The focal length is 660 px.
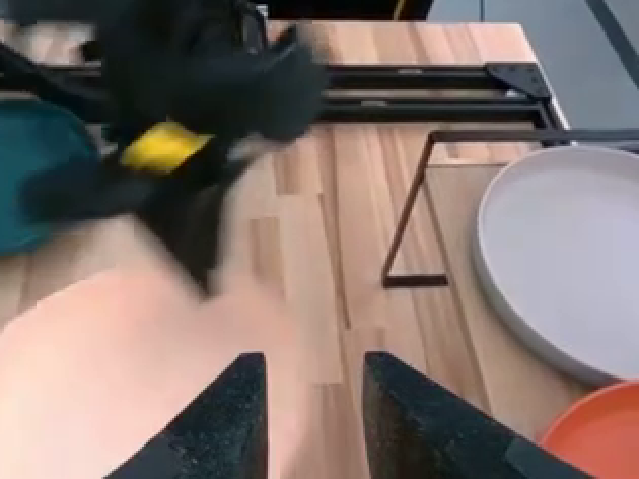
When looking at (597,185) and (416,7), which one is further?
(416,7)

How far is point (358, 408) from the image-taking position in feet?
1.737

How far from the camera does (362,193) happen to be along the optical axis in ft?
2.217

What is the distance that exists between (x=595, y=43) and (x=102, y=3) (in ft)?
8.269

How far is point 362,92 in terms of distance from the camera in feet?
2.511

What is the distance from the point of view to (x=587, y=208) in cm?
47.2

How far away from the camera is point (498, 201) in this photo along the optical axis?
0.456 metres

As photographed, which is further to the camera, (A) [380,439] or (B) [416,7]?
(B) [416,7]

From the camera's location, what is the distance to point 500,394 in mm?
390

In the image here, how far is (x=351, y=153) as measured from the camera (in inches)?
27.95

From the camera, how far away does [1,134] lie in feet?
2.146

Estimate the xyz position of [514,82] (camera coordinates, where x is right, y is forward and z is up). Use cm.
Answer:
(21.9, 77.8, 17.8)

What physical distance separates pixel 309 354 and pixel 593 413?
0.257 m

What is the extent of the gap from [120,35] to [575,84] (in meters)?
2.223

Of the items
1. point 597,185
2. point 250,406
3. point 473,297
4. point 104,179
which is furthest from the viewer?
point 597,185

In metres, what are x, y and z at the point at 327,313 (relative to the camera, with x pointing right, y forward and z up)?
(0.005, 0.581, -0.066)

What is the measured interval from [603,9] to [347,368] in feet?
8.121

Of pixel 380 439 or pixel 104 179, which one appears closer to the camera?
pixel 380 439

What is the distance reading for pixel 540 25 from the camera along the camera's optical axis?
2.475 metres

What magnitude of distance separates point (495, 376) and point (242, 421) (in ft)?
1.124

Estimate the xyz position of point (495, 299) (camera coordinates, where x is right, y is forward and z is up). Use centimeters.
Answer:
(10.5, 40.5, -3.6)

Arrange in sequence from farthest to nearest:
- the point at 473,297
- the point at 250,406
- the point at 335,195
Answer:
the point at 335,195, the point at 473,297, the point at 250,406

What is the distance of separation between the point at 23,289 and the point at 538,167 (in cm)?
42.8
